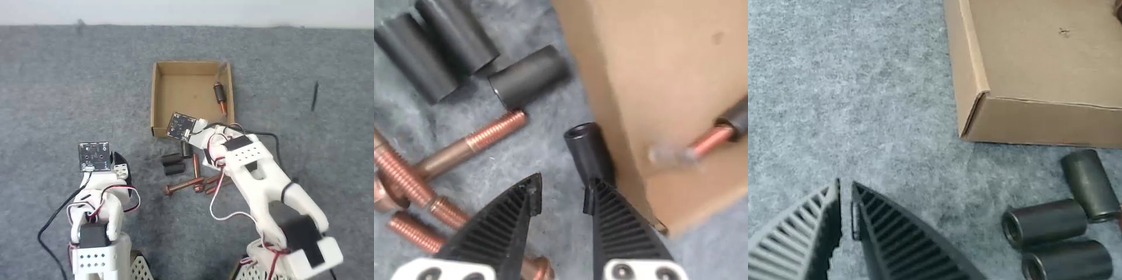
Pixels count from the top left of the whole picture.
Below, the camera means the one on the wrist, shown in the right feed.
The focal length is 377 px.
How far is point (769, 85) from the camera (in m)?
0.243
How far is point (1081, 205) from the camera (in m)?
0.189
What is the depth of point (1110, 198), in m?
0.182
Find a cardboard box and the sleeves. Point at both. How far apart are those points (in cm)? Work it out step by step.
Cardboard box: pixel (1051, 123), depth ≈ 19.8 cm
Sleeves: pixel (1044, 223), depth ≈ 17.3 cm
Offset across the image ≈ 4.8 cm
Depth offset = 19.8 - 17.3 = 2.5 cm
Distance = √(offset across the image² + depth offset²) = √(4.8² + 2.5²) = 5.4 cm
